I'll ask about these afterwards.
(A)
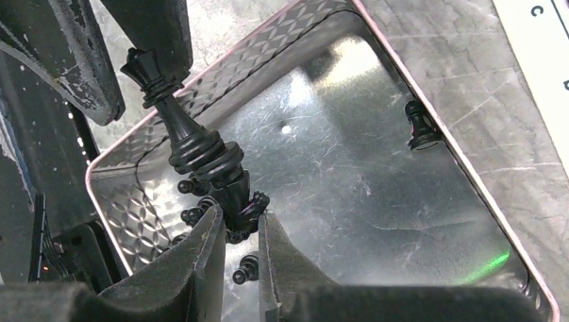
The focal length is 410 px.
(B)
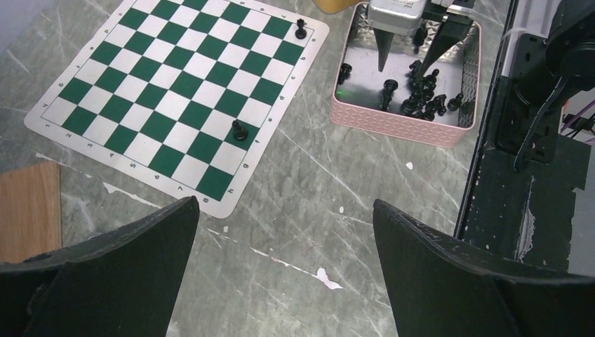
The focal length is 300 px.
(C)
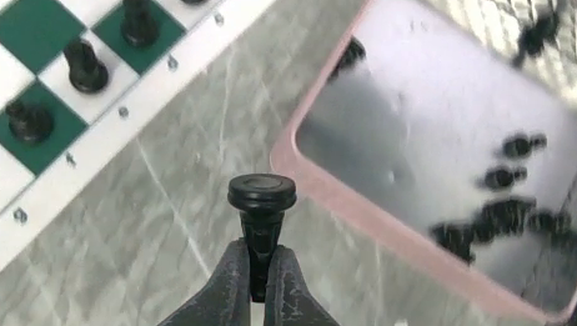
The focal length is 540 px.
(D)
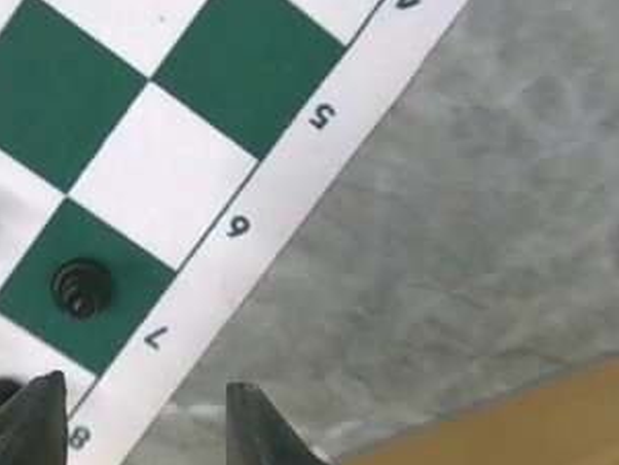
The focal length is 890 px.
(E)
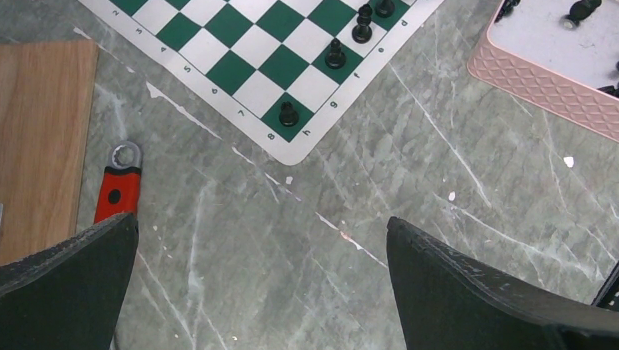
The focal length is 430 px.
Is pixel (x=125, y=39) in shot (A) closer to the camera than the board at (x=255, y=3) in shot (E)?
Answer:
yes
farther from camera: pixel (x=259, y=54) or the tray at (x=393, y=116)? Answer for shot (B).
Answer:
pixel (x=259, y=54)
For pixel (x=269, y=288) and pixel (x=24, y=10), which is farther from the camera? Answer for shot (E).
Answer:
pixel (x=24, y=10)
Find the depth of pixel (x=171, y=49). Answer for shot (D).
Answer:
230 millimetres
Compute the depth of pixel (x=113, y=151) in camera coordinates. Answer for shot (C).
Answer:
281 millimetres
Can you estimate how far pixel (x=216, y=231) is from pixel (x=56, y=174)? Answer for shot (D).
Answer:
46 millimetres
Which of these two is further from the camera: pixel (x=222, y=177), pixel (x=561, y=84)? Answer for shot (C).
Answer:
pixel (x=561, y=84)
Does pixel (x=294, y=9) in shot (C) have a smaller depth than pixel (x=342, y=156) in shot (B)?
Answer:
yes
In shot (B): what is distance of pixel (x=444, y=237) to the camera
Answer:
97 millimetres
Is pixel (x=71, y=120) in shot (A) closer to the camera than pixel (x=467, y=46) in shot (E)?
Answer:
yes
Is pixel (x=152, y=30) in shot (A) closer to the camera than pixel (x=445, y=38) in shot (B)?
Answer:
yes
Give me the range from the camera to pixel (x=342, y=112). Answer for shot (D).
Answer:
245 millimetres
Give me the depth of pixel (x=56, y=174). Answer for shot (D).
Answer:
228 millimetres
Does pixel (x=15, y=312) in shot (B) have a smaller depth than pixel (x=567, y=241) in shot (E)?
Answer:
yes
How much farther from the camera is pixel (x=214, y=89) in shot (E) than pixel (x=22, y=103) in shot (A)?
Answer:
117 millimetres
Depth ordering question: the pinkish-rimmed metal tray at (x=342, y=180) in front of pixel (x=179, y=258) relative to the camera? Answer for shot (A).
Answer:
no
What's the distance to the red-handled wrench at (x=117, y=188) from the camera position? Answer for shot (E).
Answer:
378 millimetres
